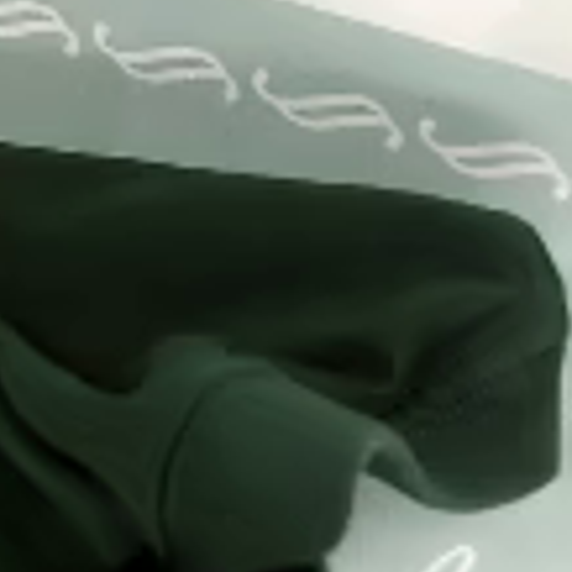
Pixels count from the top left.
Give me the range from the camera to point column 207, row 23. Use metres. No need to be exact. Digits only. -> 0.25
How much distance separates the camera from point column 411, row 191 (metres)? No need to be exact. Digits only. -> 0.26
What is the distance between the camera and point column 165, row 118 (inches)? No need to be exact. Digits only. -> 10
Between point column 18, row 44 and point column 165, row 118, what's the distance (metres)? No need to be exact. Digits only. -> 0.04
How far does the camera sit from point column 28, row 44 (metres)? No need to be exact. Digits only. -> 0.26
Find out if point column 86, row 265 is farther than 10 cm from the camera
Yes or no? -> yes
